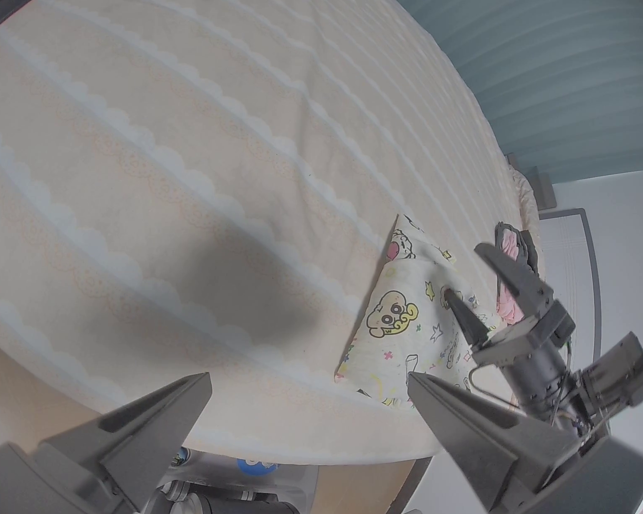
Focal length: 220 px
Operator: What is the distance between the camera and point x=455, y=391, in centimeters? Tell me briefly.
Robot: From the lens, point x=455, y=391 is about 6.2 centimeters away.
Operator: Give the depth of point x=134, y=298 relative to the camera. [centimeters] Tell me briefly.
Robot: Point x=134, y=298 appears at a camera distance of 10.5 centimeters.
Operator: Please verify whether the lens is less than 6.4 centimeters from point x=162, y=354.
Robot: no
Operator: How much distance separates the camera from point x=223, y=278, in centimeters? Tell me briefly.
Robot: Measured from the camera, point x=223, y=278 is 14.0 centimeters away.
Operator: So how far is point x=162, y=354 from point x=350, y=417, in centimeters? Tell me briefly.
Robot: The actual distance between point x=162, y=354 and point x=350, y=417 is close to 18.6 centimeters.
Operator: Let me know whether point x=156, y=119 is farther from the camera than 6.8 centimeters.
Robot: yes
